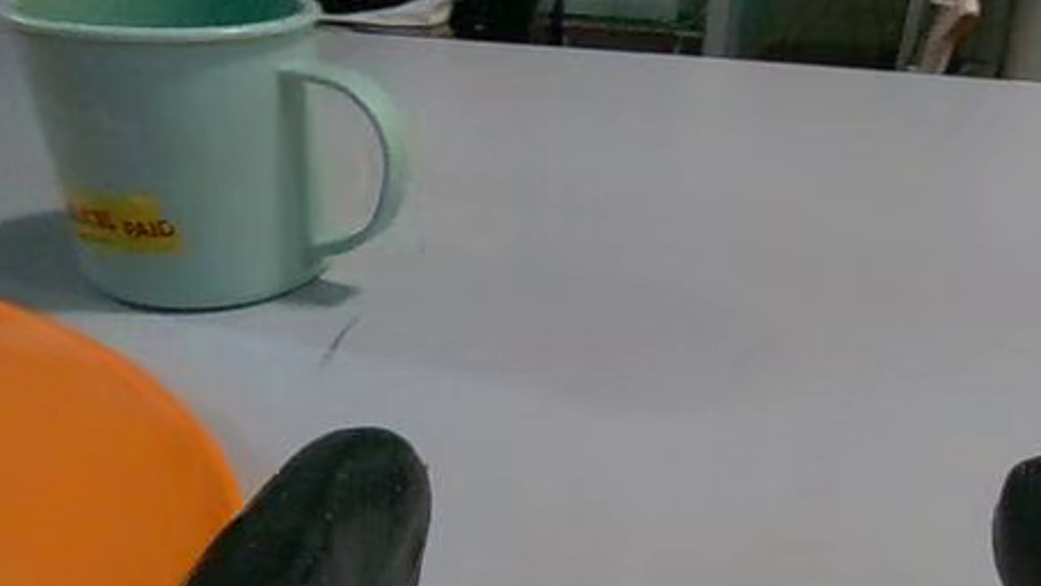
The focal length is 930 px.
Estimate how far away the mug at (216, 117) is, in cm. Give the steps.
Real size ≈ 8.6 cm
Endpoints: (59, 173), (350, 71)
Size in the image = √((350 − 59)² + (173 − 71)²) = 308 px
Distance = focal length × real size ÷ size in the image = 930 × 8.6 ÷ 308 = 26.0 cm
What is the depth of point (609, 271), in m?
0.32
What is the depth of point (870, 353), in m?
0.28
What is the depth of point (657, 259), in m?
0.33
